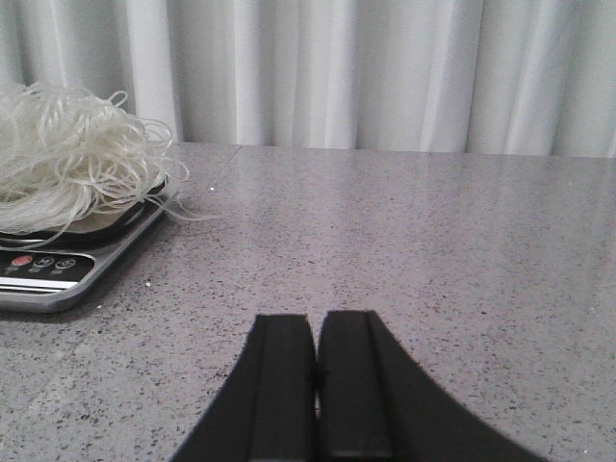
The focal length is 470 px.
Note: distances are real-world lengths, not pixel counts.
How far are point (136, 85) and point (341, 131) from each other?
0.310m

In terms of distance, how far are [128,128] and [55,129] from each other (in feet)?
0.191

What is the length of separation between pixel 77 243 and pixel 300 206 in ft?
0.710

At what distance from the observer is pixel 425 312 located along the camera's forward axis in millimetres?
320

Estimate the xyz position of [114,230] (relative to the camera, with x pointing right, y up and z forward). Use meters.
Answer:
(-0.145, -0.008, 0.361)

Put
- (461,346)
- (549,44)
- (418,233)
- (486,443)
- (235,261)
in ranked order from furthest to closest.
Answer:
(549,44) > (418,233) > (235,261) > (461,346) > (486,443)

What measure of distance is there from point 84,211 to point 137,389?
15.4cm

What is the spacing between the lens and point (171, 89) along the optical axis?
27.11 inches

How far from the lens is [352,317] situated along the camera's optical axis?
10.7 cm

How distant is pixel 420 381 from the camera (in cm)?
7.9

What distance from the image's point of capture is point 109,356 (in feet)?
0.877

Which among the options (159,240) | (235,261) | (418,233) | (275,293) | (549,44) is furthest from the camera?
(549,44)

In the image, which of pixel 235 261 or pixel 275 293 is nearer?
pixel 275 293

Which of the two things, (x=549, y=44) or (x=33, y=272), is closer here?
(x=33, y=272)

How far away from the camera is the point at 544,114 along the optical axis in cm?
69.1

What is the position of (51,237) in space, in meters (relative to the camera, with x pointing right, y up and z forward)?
(-0.179, -0.012, 0.337)

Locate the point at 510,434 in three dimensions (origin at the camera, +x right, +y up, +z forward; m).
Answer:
(0.099, -0.103, 0.229)

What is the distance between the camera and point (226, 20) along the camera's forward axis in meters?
0.676

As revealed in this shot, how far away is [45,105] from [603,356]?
16.23 inches

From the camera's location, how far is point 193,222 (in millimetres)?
439

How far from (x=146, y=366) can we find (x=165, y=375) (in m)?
0.013

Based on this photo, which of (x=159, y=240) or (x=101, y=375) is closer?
(x=101, y=375)

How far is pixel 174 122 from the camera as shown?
0.710m
